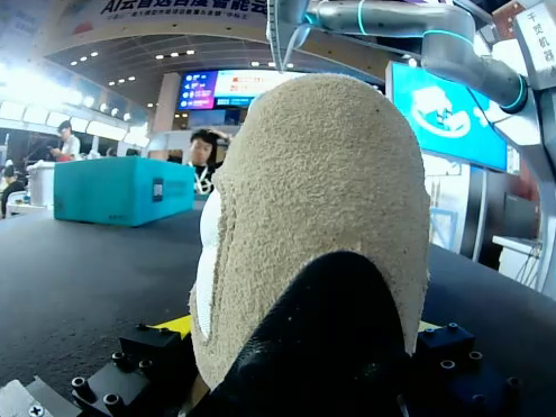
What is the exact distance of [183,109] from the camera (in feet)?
20.826

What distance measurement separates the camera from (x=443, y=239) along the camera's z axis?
7.447ft

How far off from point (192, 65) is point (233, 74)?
1380mm

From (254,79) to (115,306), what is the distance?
7.560 metres

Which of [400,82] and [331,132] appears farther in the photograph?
[400,82]

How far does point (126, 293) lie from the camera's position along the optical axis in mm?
164

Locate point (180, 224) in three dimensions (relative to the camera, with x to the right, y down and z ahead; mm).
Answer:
(-213, 31, 487)

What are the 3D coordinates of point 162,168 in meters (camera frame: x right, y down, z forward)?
(-0.278, -0.099, 0.518)

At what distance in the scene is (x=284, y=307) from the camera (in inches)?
1.90

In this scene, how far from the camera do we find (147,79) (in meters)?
5.829

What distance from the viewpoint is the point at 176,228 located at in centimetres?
44.0

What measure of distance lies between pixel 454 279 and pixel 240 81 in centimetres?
759.1

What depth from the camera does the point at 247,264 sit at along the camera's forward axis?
0.056m

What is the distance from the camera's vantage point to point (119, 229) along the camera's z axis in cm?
37.8

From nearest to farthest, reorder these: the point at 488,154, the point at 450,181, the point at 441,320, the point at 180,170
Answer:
the point at 441,320
the point at 180,170
the point at 488,154
the point at 450,181

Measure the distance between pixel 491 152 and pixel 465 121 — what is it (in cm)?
31.8

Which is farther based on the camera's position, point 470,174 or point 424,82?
point 470,174
